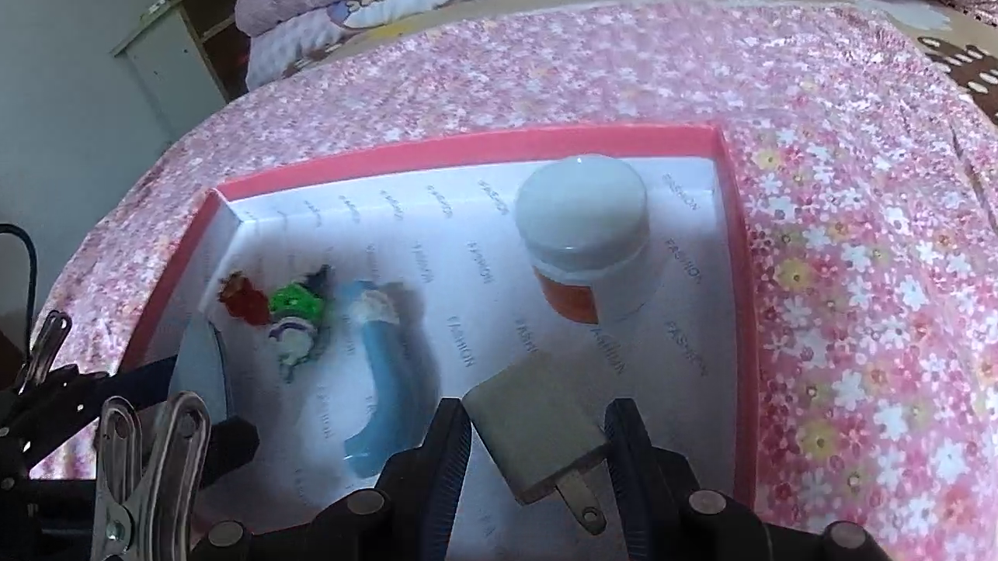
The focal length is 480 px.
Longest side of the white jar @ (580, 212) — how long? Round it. 2 inches
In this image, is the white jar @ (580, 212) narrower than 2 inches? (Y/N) Y
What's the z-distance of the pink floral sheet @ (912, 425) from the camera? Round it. 4 inches
